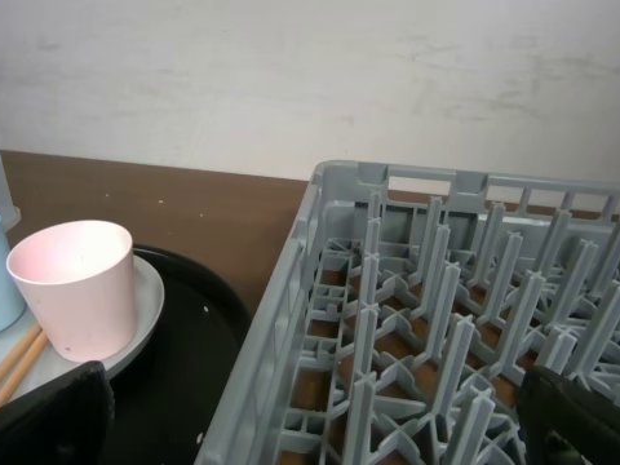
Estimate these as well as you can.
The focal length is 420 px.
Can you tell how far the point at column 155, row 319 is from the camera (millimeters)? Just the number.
323
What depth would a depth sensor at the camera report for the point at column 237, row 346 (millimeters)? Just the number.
326
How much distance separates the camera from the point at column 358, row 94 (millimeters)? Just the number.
586
